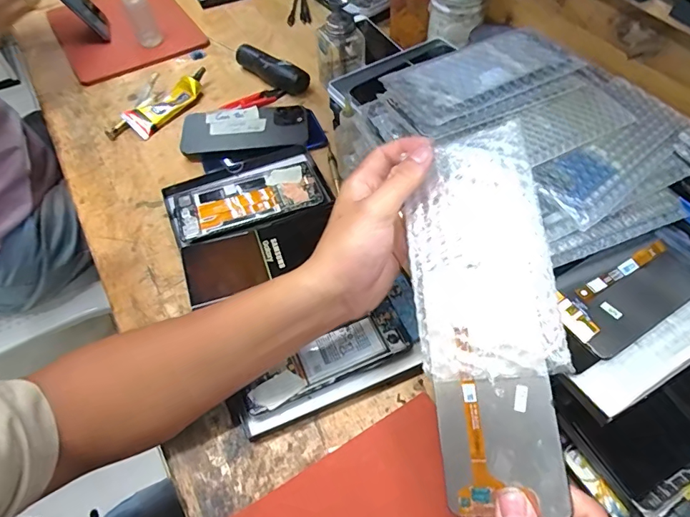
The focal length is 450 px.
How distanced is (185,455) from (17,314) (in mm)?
562

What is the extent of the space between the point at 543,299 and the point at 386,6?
58.1 cm

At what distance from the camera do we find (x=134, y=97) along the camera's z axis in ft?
2.03

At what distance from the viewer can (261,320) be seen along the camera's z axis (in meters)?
0.33

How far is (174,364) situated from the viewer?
0.32 metres

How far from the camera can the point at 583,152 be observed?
372 mm

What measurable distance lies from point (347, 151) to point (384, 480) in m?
0.31

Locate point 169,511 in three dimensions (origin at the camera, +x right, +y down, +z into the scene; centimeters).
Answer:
(-19.3, 27.9, 49.9)

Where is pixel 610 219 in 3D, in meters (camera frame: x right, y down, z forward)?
(0.220, -0.033, 0.366)

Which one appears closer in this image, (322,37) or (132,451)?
(132,451)

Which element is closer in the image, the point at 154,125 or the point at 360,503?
the point at 360,503

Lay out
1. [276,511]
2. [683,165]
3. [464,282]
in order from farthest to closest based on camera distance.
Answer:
[683,165] → [276,511] → [464,282]

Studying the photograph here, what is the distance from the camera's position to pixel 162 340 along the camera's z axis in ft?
1.09

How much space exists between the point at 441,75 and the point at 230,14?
498mm

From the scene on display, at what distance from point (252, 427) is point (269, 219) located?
214 millimetres

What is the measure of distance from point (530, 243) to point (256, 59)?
1.656 feet

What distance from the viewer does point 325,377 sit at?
388mm

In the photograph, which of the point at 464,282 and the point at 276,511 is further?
the point at 276,511

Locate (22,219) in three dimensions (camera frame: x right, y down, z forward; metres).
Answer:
(-0.471, -0.057, 0.658)

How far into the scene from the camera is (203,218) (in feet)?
1.62

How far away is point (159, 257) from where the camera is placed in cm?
47.7

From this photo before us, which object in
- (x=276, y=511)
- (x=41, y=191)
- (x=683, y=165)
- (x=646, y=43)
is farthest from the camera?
(x=41, y=191)

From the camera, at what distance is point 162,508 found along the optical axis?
0.50 metres
